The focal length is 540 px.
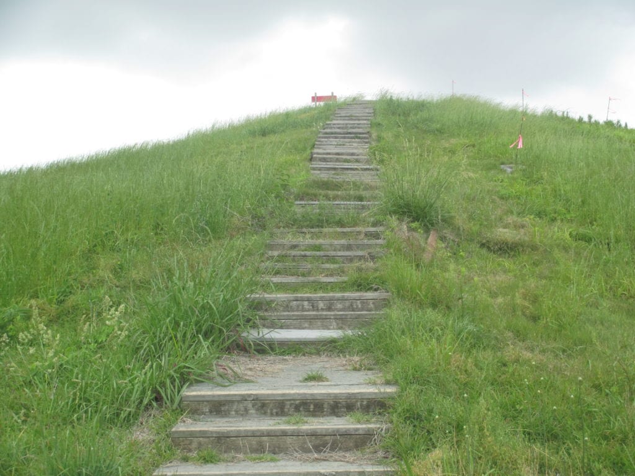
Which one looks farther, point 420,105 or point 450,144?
point 420,105

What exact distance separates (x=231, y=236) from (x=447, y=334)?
3.55m

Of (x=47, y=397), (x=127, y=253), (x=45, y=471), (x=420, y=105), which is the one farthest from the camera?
(x=420, y=105)

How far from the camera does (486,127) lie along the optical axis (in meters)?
12.7

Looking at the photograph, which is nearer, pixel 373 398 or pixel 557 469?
pixel 557 469

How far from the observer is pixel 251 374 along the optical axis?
4.54 meters

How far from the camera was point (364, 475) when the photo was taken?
338 cm

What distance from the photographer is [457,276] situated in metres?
6.13

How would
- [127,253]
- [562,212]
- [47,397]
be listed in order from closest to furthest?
[47,397] → [127,253] → [562,212]

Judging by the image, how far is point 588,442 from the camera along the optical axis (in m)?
3.37

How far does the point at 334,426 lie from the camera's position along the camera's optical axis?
3791 millimetres

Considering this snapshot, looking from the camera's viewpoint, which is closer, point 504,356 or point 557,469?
point 557,469

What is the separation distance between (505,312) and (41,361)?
13.7ft

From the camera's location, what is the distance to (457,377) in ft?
13.3

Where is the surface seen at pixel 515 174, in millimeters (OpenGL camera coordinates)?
(3464, 1111, -9492)

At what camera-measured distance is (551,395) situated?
381cm

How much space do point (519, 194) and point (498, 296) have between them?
331cm

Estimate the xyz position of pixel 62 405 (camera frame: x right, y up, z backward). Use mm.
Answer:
(-1763, -1162, -3760)

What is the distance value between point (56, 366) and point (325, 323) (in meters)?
2.58

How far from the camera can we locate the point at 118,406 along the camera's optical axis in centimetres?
385

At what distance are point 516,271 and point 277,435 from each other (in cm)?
383

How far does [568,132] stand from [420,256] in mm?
8036

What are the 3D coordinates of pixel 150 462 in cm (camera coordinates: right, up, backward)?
(-107, -144, -349)
